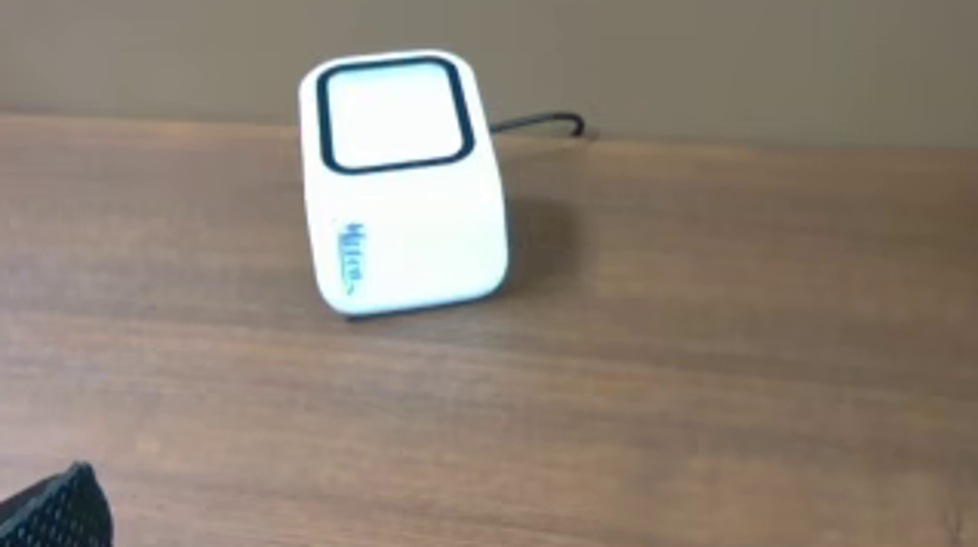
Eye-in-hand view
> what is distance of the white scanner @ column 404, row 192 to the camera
Approximately 46.2 centimeters.
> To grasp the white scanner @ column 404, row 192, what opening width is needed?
Approximately 8.8 centimeters.
